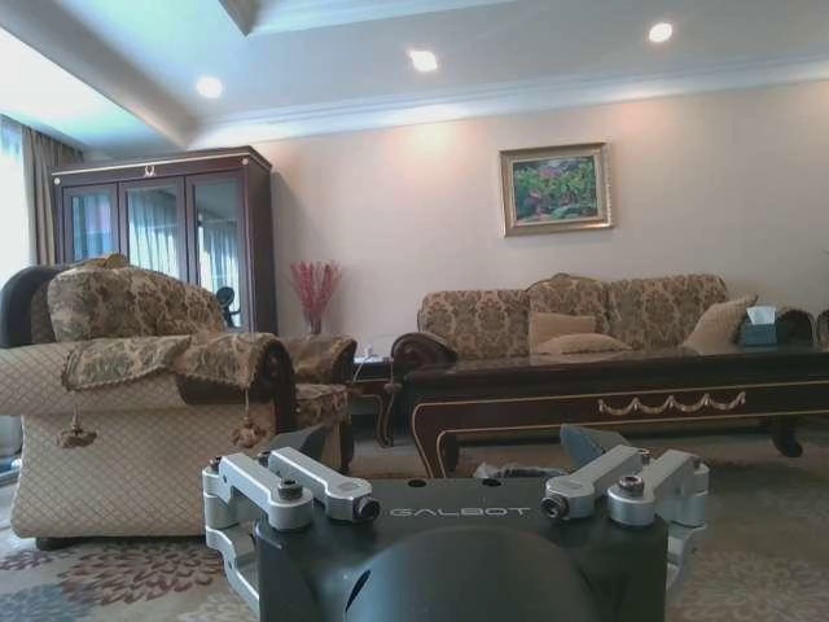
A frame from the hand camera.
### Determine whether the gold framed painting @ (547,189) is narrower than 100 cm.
yes

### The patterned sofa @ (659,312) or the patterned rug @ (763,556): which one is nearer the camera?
patterned rug

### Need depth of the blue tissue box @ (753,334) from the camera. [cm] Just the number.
197.5

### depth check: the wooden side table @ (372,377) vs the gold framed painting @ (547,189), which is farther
gold framed painting

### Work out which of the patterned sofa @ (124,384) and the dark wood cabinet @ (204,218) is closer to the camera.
patterned sofa

